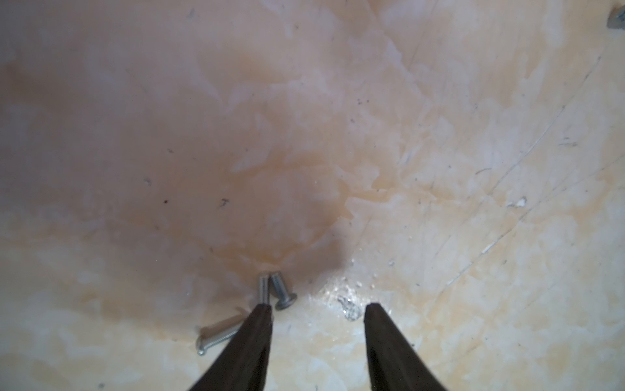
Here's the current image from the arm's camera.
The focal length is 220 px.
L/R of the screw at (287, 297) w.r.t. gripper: left
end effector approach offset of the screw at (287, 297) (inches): 0.6
